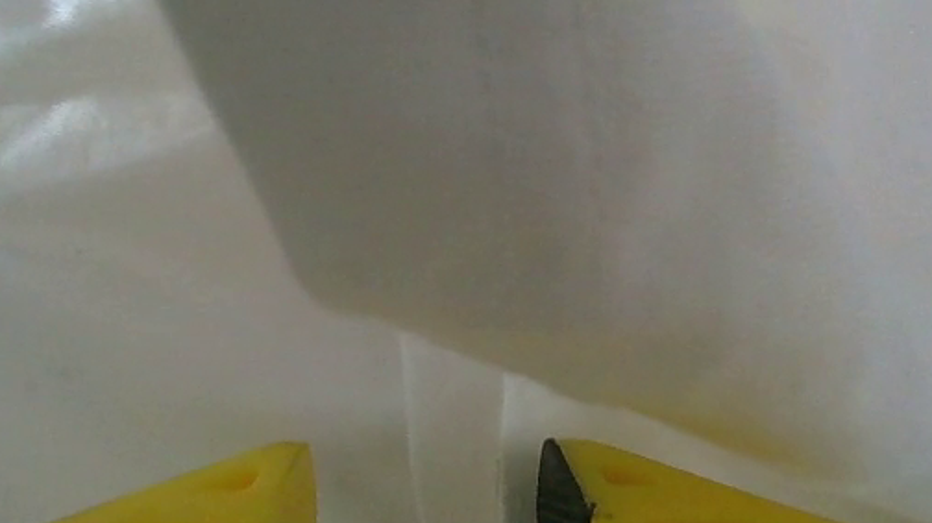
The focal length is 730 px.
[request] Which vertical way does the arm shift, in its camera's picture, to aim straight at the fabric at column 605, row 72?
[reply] Up.
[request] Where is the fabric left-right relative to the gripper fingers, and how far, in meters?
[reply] Right by 0.034m.
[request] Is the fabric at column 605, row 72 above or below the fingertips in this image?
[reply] Above.
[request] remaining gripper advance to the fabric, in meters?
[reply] 0.070m.
